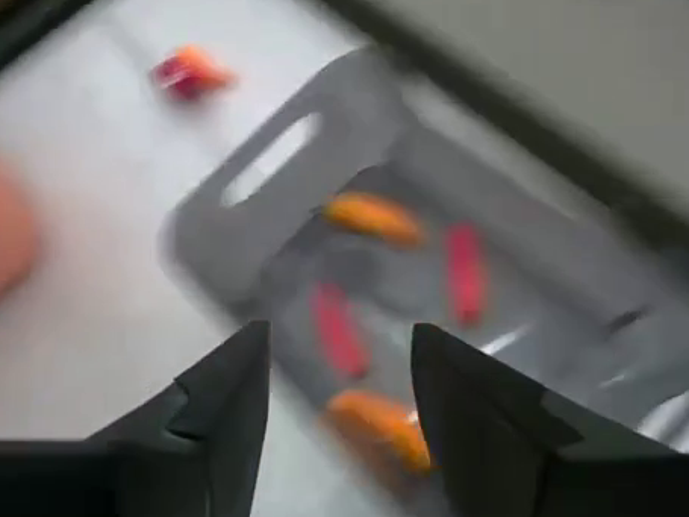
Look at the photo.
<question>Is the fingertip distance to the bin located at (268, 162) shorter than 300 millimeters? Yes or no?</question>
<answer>yes</answer>
